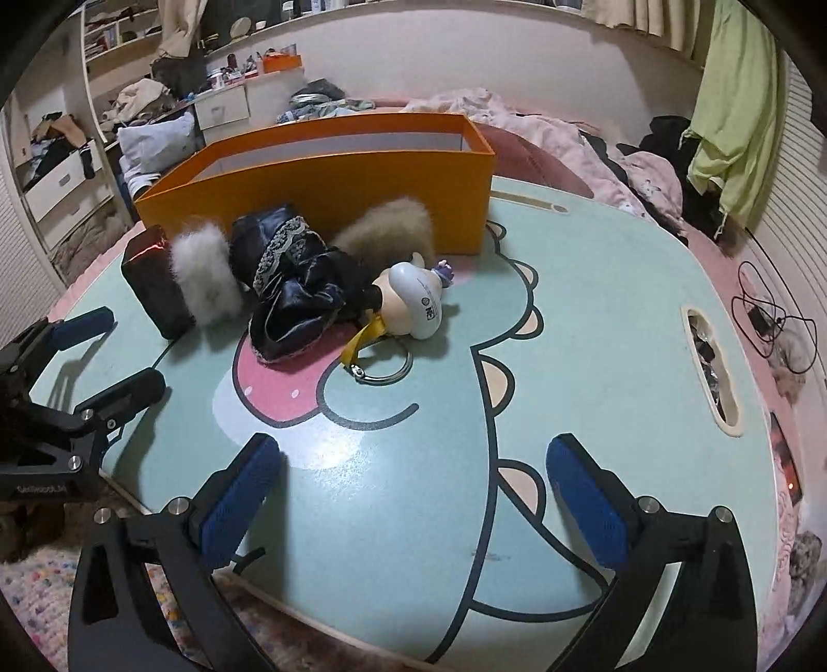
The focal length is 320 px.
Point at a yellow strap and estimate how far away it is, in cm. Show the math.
Location: (374, 330)
Edges: (342, 363), (382, 321)
Span in the image = √((382 - 342)² + (363 - 321)²) = 58 px
Real span ≈ 2.5 cm
Distance = focal length · real span / span in the image = 320 · 2.5 / 58 = 13.8 cm
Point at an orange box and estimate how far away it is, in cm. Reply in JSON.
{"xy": [334, 166], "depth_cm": 14.4}
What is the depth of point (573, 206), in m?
0.249
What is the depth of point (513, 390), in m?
0.132
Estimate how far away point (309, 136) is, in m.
0.226
